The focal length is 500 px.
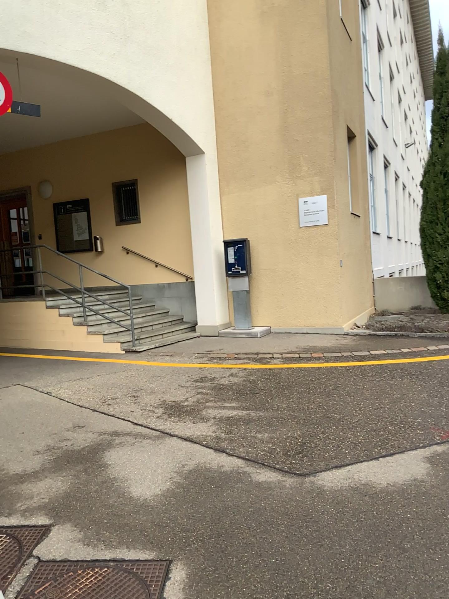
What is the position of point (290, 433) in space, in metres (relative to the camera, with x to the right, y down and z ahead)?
(0.55, 1.16, 4.12)

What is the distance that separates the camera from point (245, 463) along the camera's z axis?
361cm

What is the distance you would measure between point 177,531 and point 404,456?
70.3 inches

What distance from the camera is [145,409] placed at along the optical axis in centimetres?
484

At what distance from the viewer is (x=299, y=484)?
3.25 m

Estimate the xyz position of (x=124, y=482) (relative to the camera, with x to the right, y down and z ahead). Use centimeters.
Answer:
(-68, 128, 338)

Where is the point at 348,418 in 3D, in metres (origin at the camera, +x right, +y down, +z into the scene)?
(1.09, 1.10, 4.33)

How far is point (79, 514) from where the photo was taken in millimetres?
2984

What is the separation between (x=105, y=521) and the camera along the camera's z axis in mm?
2887

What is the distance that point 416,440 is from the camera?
12.6ft

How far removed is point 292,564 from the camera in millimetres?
2430

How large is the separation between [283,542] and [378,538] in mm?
503

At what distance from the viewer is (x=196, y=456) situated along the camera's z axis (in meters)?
3.75

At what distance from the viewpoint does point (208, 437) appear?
4.10m
